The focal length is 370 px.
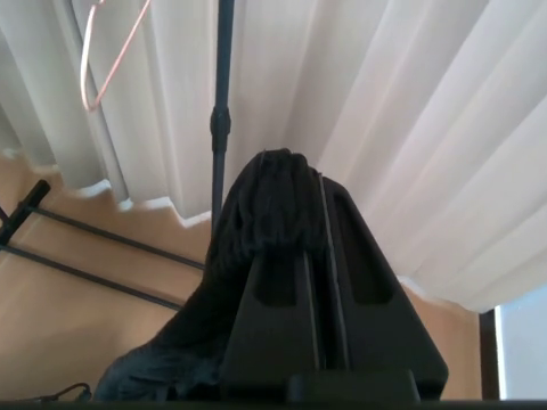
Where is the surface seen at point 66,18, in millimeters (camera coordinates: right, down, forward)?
(-447, -404, 806)

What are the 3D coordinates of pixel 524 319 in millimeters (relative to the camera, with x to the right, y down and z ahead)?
(815, 371, 1172)

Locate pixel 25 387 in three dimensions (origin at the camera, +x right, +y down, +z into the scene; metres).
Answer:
(-0.700, 0.517, 1.053)

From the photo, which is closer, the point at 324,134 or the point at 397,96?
the point at 397,96

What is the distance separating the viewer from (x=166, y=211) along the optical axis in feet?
4.748

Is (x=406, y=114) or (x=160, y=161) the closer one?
(x=406, y=114)

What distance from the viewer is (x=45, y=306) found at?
1.182 m

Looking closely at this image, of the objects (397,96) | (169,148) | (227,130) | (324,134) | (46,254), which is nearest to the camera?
(227,130)

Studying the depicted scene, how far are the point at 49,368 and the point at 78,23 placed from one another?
37.21 inches

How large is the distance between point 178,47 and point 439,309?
1.259 meters

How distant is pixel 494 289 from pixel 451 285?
0.432 ft

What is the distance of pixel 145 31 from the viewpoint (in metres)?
0.840

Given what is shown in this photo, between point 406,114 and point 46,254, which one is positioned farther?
point 46,254

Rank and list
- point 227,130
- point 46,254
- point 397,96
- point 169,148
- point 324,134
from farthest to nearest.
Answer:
point 46,254
point 169,148
point 324,134
point 397,96
point 227,130

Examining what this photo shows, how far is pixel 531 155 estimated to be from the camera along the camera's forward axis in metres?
0.777

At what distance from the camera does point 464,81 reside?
0.691 metres

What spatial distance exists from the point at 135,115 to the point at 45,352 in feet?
2.470

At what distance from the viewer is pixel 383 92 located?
77.9 cm

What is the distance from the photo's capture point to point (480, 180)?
2.868ft

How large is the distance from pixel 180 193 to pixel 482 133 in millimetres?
907

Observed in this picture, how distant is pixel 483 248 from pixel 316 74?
2.397 ft

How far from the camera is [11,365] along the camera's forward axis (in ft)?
3.546

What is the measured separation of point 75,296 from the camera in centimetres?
121.4
